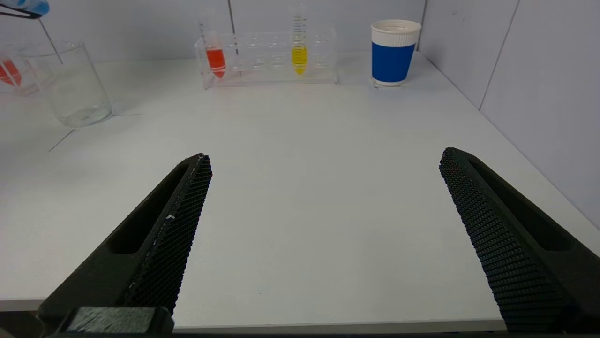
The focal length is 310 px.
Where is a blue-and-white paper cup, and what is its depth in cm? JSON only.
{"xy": [394, 33], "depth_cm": 45.4}
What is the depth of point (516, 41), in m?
0.36
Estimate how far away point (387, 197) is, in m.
0.31
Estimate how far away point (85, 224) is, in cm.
29.2
